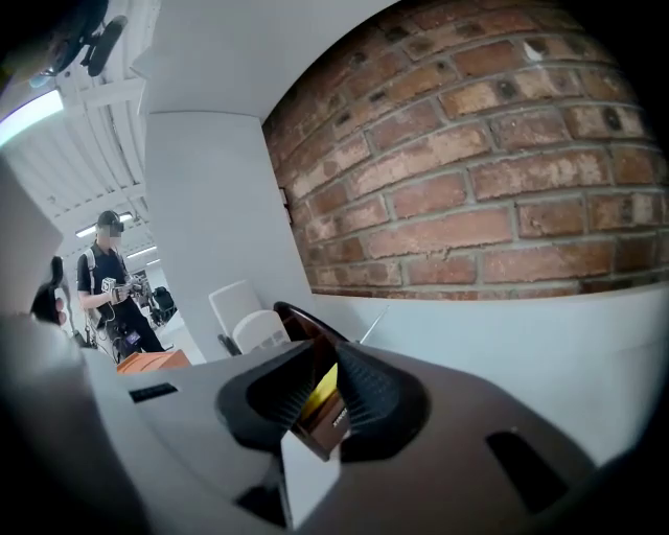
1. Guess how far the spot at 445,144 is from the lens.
around 15.1 centimeters
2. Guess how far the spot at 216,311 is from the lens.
around 16.2 centimeters
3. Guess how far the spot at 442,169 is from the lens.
around 16.8 centimeters
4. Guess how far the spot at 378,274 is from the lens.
around 29.7 centimeters
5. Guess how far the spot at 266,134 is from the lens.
around 37.7 centimeters
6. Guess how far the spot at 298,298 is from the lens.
around 30.1 centimeters
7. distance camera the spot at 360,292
around 34.4 centimeters
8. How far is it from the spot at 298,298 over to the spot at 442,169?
around 31.9 centimeters
